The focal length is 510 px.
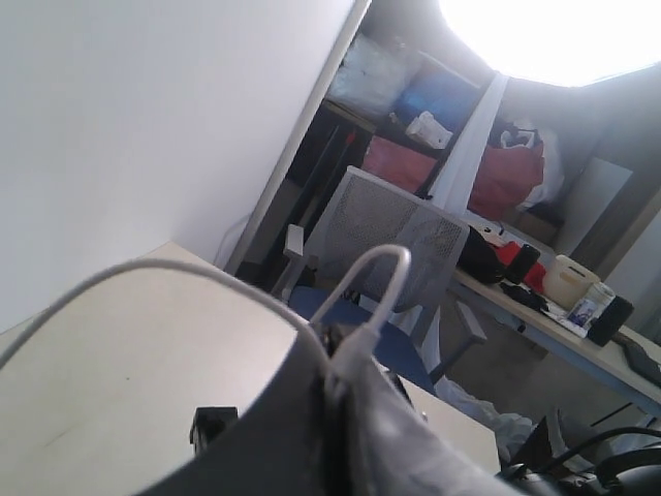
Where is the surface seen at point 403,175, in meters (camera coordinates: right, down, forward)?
(0.508, -0.338, 3.464)

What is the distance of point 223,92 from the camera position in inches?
32.82

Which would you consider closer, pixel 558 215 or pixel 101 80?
pixel 101 80

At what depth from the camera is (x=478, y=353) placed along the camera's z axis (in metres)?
3.12

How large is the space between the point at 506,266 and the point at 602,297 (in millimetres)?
337

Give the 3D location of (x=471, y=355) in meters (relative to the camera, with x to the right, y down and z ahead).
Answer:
(0.849, 0.781, 3.040)

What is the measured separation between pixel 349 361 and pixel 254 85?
2.992 feet

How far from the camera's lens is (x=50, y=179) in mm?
530

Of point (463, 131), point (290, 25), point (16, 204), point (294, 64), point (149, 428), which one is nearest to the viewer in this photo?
point (16, 204)

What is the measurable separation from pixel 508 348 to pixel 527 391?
0.38 m

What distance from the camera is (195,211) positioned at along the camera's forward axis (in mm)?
1006

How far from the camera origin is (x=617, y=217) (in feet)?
11.48

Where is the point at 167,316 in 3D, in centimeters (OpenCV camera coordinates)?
(-24.3, 13.9, 77.1)

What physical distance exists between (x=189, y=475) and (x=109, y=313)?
2.371 ft

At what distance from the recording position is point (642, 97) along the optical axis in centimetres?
359.6

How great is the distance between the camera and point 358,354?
9.9 cm

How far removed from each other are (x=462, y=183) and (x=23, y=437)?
201.5 cm

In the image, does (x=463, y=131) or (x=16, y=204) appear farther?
(x=463, y=131)

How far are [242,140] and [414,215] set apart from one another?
0.77 m

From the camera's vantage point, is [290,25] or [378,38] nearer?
[290,25]

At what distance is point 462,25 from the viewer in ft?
4.93

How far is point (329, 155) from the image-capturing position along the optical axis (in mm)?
2329

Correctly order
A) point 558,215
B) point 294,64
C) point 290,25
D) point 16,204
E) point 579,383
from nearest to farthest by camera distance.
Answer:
point 16,204, point 290,25, point 294,64, point 579,383, point 558,215
